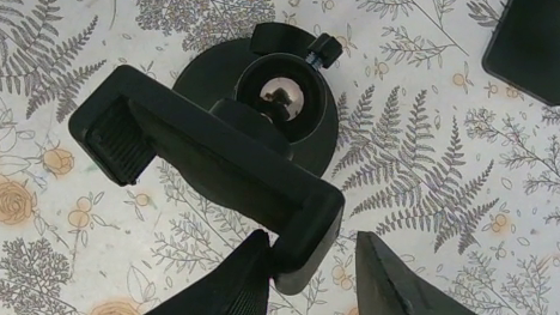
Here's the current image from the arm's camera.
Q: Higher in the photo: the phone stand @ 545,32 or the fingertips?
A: the phone stand @ 545,32
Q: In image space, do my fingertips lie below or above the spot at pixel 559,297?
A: above
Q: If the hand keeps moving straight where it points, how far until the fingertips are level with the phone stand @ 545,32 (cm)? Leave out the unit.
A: 23.4
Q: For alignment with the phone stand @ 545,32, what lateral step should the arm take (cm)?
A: right by 16.5
